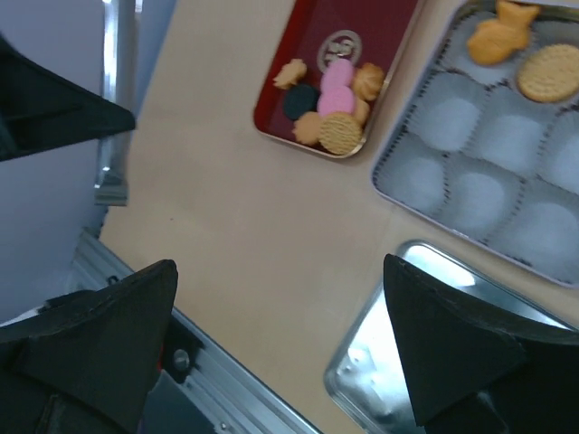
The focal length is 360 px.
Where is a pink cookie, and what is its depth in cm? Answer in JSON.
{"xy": [338, 99], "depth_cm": 38.0}
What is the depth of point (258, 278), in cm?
44.8
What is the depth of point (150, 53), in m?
0.660
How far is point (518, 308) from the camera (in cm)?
29.3
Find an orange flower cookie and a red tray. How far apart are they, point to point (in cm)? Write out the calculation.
Orange flower cookie: pixel (292, 72), depth ≈ 42.7 cm
Red tray: pixel (360, 31), depth ≈ 40.7 cm
Offset in the image plane ≈ 8.7 cm
Depth offset = 42.7 - 40.7 = 2.0 cm
Straight-line distance = √(offset in the image plane² + depth offset²) = √(8.7² + 2.0²) = 8.9 cm
